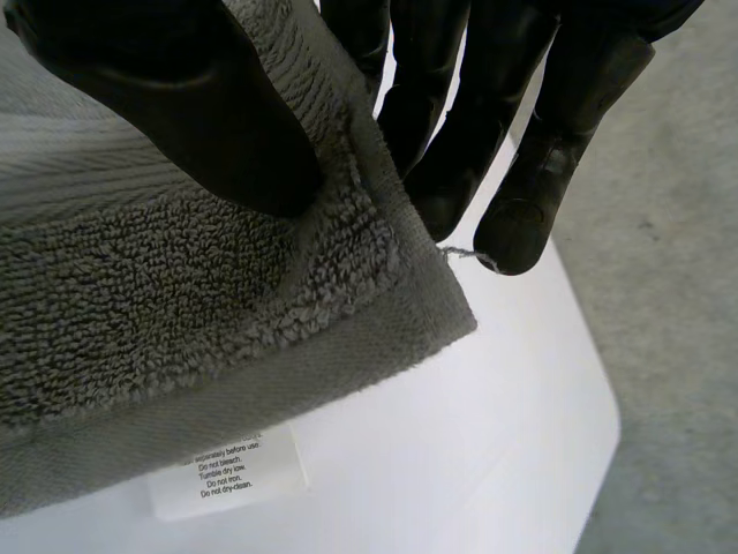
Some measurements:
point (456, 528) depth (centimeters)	30.7
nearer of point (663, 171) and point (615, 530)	point (663, 171)
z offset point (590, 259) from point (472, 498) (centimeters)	25.0
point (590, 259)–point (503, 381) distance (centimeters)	26.8
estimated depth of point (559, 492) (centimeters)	42.1
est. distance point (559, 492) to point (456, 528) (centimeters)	16.9
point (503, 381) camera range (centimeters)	39.9
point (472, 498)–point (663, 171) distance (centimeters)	41.8
